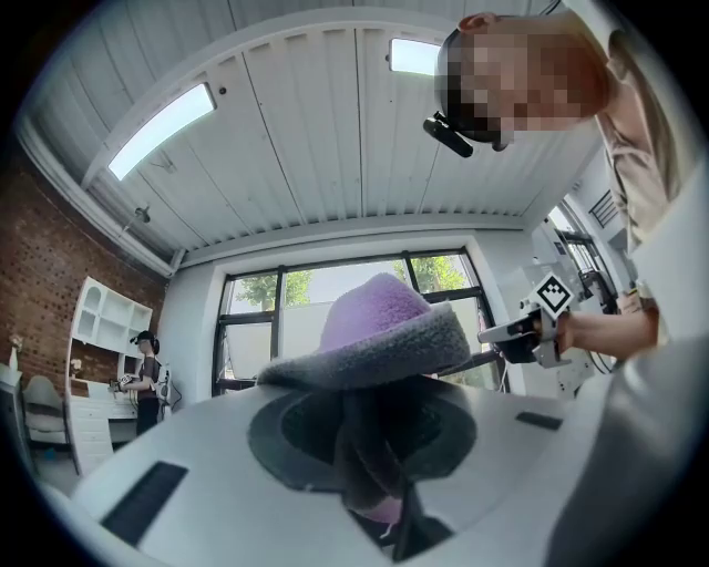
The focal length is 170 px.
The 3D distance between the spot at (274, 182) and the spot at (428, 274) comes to 7.0 ft.
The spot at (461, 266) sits 7.3 ft from the camera.
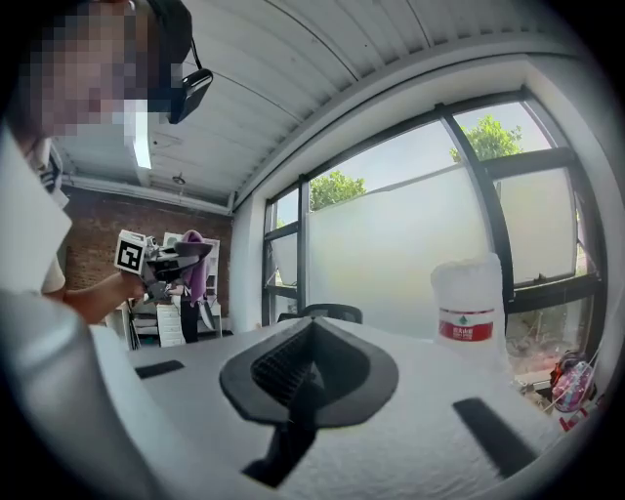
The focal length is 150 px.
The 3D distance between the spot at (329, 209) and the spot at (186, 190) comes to 10.1 ft.
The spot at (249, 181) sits 7.6 ft from the camera.
